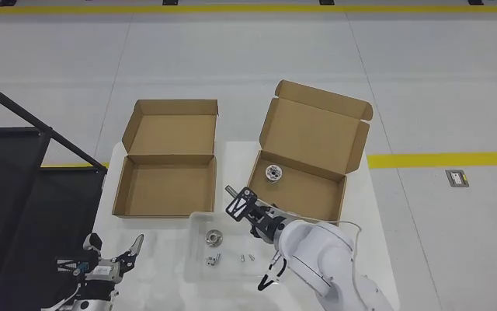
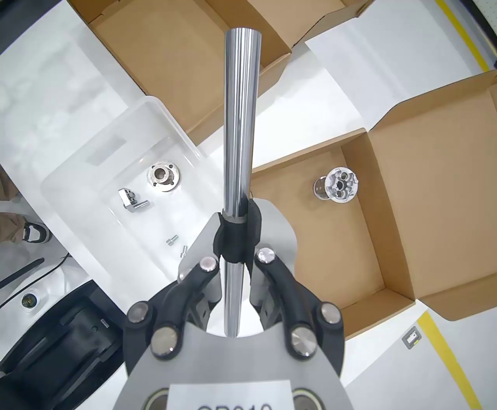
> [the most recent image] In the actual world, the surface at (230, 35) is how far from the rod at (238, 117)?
4cm
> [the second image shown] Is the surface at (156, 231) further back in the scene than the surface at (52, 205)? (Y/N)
Y
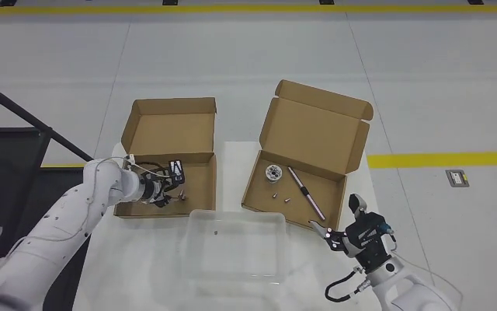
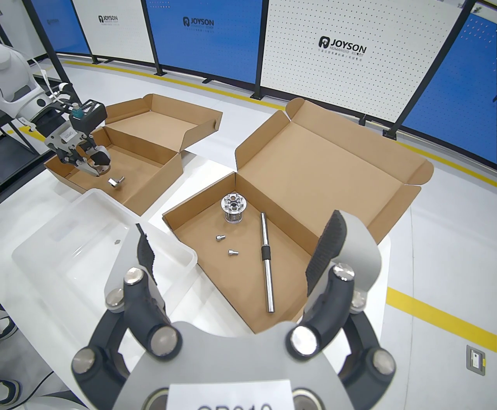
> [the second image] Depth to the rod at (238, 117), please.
10cm
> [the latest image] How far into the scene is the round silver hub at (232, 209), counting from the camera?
42cm
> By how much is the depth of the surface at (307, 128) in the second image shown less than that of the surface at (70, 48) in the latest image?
173cm
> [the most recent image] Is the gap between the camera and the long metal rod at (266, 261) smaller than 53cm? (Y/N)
Y
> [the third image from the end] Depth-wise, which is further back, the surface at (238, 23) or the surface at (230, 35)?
the surface at (238, 23)
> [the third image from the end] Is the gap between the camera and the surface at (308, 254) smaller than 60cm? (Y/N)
Y
